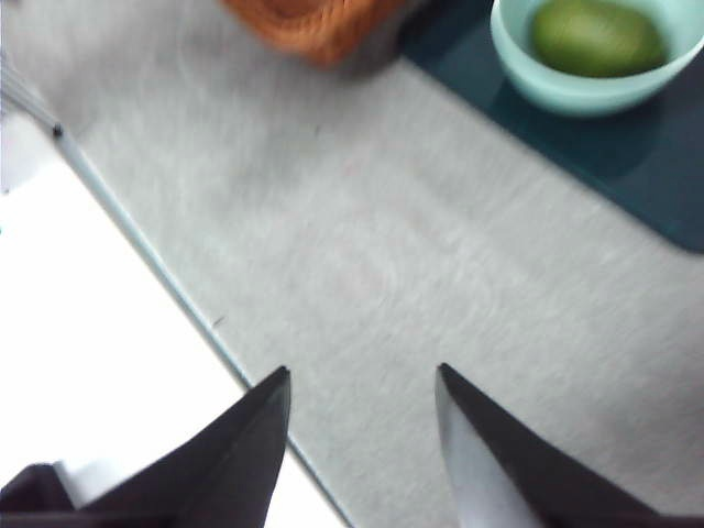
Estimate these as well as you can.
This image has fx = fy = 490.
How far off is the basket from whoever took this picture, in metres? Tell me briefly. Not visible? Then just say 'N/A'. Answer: The basket is at a depth of 0.323 m.
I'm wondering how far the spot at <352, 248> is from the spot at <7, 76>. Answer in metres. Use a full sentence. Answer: The vector from the spot at <7, 76> to the spot at <352, 248> has a length of 0.370 m.
